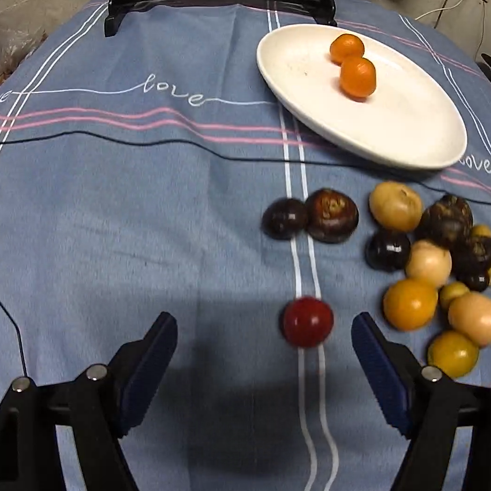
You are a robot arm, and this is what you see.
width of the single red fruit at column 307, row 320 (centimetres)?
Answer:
Around 3.2 centimetres, I'd say.
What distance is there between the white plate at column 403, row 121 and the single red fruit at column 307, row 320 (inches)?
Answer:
10.2 inches or so.
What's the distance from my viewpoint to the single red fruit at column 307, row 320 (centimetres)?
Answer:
Its depth is about 15.9 centimetres.
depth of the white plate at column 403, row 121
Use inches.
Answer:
The white plate at column 403, row 121 sits about 11.1 inches away.
